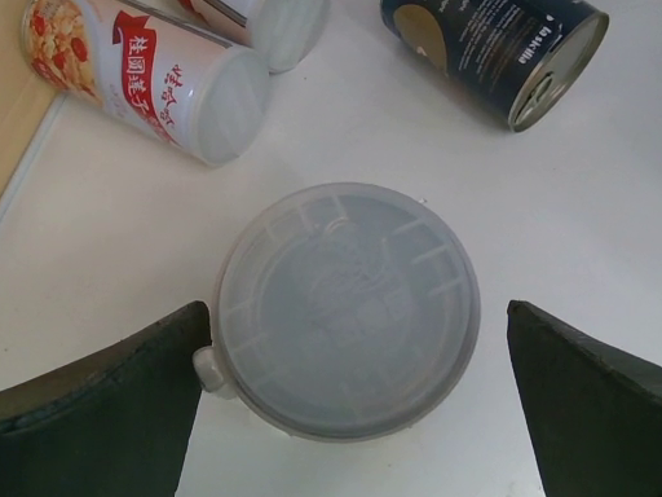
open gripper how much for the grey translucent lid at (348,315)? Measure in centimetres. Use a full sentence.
The estimated width of the grey translucent lid at (348,315) is 6.3 centimetres.

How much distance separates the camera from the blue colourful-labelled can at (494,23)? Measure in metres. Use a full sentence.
The distance from the camera to the blue colourful-labelled can at (494,23) is 0.256 metres.

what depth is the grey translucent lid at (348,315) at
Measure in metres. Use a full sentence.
The grey translucent lid at (348,315) appears at a camera distance of 0.120 metres.

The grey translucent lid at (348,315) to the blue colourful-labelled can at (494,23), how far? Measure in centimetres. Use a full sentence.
The distance separating the grey translucent lid at (348,315) and the blue colourful-labelled can at (494,23) is roughly 20.2 centimetres.

